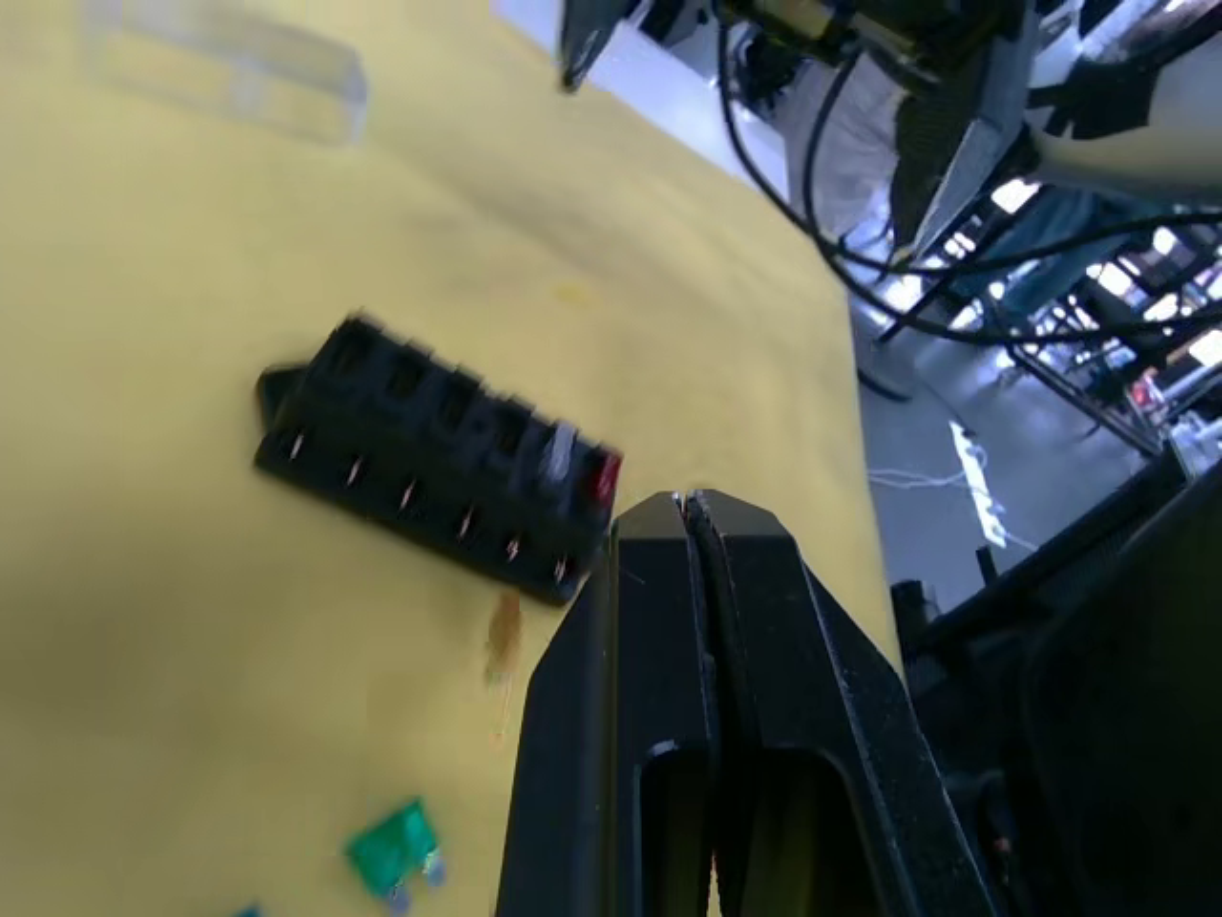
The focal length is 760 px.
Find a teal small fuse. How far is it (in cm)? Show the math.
Location: (396, 849)
Opposite edges: (364, 884), (436, 837)
Span in pixels = √((436 - 364)² + (884 - 837)²) = 86 px
Real span ≈ 1.6 cm
Distance = focal length · real span / span in pixels = 760 · 1.6 / 86 = 14.1 cm
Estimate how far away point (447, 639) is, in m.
0.192
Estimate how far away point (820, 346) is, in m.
0.423
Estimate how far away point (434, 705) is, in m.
0.178
